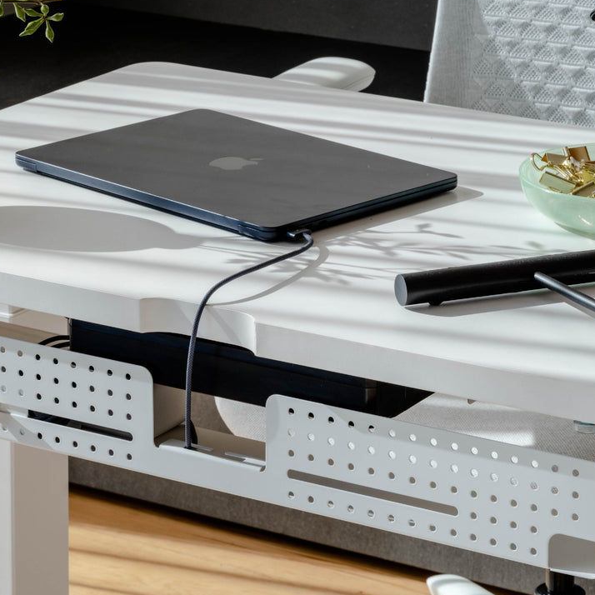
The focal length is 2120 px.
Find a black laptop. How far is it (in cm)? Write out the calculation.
Location: (237, 173)
Edge pixels: (17, 153), (453, 187)
Size in pixels = √((453 - 17)² + (187 - 153)²) = 437 px
Actual size ≈ 37.5 cm
Depth = focal length · actual size / size in pixels = 2120 · 37.5 / 437 = 181.9 cm
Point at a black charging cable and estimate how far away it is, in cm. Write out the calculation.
Location: (202, 308)
Edge pixels: (185, 447), (302, 228)
Size in pixels = √((302 - 185)² + (447 - 228)²) = 248 px
Actual size ≈ 19.1 cm
Depth = focal length · actual size / size in pixels = 2120 · 19.1 / 248 = 163.3 cm
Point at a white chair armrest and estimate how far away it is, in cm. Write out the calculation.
Location: (332, 73)
Edge pixels: (277, 76), (374, 74)
Size in pixels = √((374 - 277)² + (76 - 74)²) = 97 px
Actual size ≈ 10.8 cm
Depth = focal length · actual size / size in pixels = 2120 · 10.8 / 97 = 236.0 cm
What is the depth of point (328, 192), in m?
1.77
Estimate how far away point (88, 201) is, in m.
1.78
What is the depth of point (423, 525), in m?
1.59
